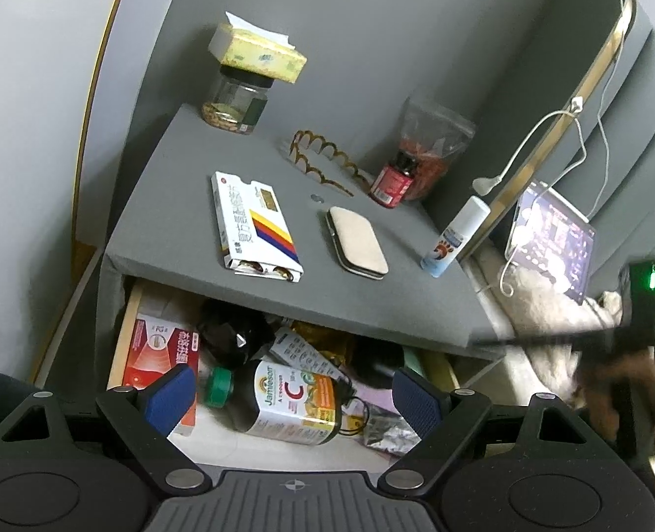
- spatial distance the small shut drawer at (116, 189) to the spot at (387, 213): Small shut drawer not visible.
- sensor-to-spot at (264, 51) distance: 49 cm.
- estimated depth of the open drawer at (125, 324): 32 cm.
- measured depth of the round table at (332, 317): No round table in this image.
